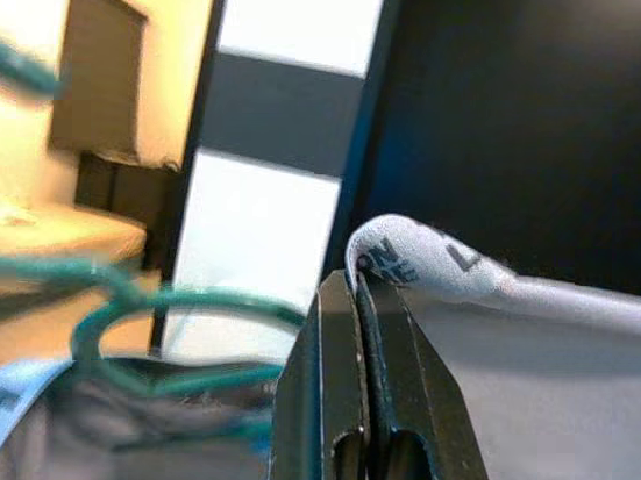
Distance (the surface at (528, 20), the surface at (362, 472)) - 112 centimeters
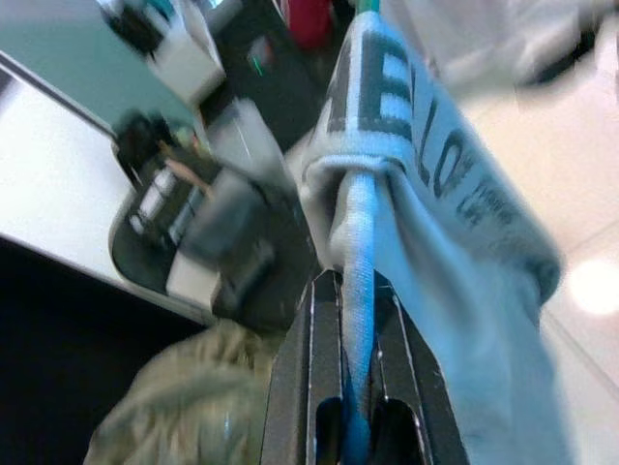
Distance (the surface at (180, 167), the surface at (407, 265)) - 105 centimeters
